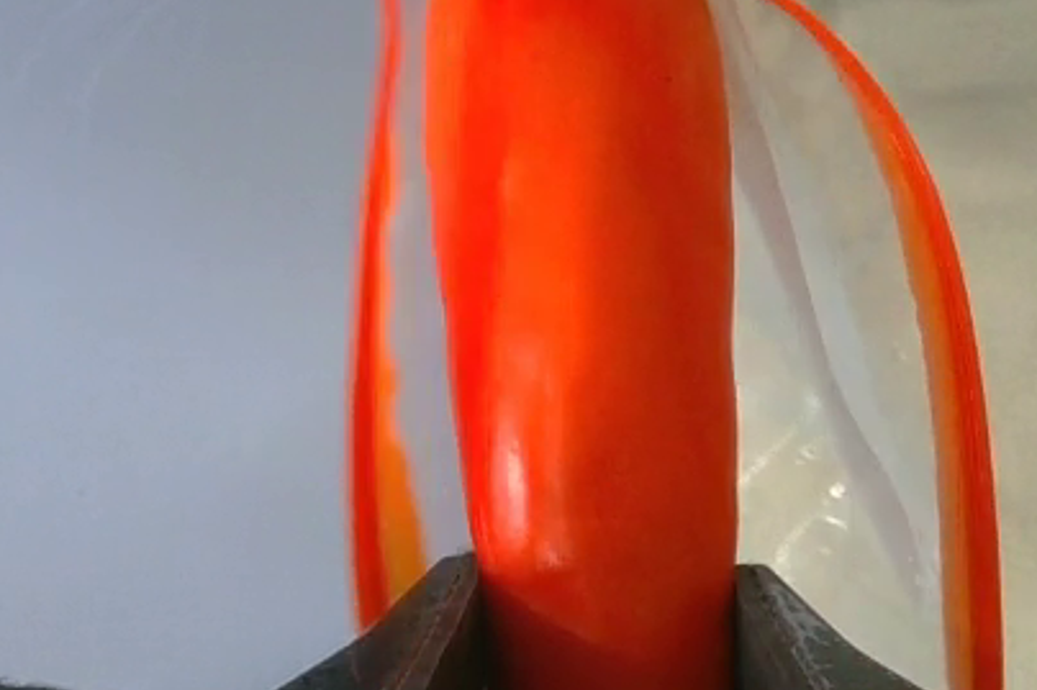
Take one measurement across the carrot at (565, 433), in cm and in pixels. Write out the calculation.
Actual size ≈ 3.2 cm
Endpoints: (459, 439), (736, 426)
Size in the image = √((736 - 459)² + (439 - 426)²) = 277 px
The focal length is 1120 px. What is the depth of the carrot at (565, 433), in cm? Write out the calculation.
Distance from the camera = focal length · actual size / size in the image = 1120 · 3.2 / 277 = 12.9 cm
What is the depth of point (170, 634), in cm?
65.2
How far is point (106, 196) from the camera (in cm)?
58.1
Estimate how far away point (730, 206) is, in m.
0.13
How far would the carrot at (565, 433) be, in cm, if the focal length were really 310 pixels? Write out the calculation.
Distance from the camera = focal length · actual size / size in the image = 310 · 3.2 / 277 = 3.6 cm
